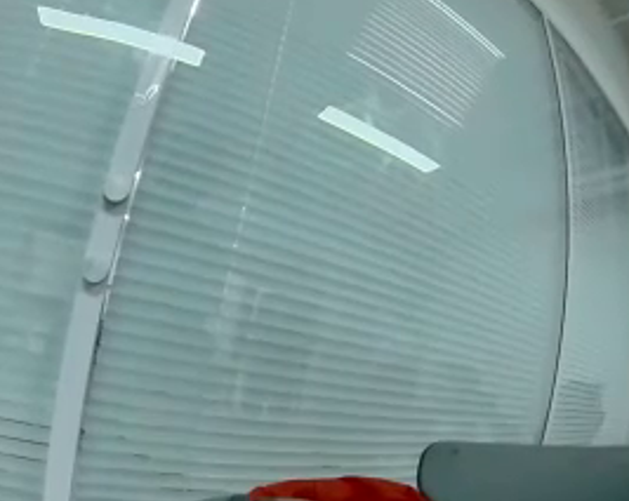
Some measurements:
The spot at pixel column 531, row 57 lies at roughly 98.6 centimetres from the camera.
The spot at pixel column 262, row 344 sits 44.0 centimetres from the camera.
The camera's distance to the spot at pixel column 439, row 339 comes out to 60.9 centimetres.
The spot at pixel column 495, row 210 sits 74.3 centimetres from the camera.
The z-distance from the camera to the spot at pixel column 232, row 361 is 41.6 centimetres.
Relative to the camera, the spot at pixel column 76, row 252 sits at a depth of 34.3 centimetres.
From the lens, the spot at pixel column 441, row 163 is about 66.8 centimetres away.
